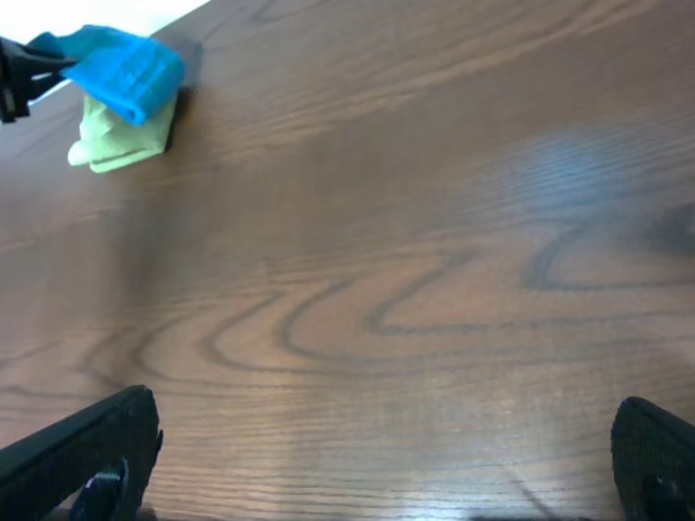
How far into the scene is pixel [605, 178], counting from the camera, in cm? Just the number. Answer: 34.1
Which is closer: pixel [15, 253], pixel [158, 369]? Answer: pixel [158, 369]
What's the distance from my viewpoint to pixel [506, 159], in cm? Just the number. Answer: 39.0
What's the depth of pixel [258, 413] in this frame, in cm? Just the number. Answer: 43.5
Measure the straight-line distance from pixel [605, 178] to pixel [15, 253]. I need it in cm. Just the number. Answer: 86.1
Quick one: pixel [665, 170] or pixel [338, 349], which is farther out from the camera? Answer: pixel [338, 349]
